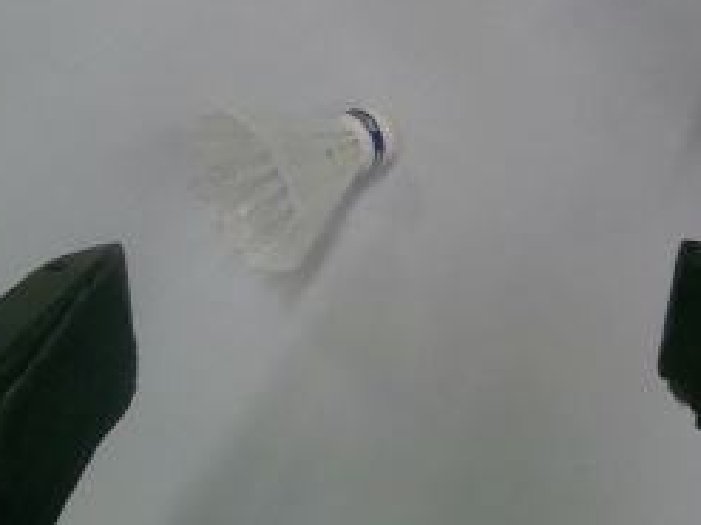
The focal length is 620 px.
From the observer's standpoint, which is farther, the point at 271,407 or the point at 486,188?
the point at 486,188

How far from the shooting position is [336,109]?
0.269 metres

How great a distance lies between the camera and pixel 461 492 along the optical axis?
9.34 inches

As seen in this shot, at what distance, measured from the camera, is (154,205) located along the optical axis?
0.239 m

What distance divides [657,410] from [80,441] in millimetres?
251

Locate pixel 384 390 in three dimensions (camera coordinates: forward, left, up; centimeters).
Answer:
(24.1, -1.3, -4.9)

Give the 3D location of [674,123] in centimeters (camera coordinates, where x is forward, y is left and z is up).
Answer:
(31.0, -16.3, 7.0)

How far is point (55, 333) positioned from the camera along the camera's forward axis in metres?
0.072

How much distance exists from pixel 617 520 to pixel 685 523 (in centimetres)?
3.1

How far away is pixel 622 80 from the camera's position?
0.310 metres

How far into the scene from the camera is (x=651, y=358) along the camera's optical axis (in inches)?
10.66

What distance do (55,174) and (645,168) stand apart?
0.265 m

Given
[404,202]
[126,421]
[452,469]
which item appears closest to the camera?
[126,421]

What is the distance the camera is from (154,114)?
0.817ft

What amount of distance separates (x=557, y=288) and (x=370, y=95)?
11.8cm

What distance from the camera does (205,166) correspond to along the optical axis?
0.244 metres

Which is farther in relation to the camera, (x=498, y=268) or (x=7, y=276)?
(x=498, y=268)
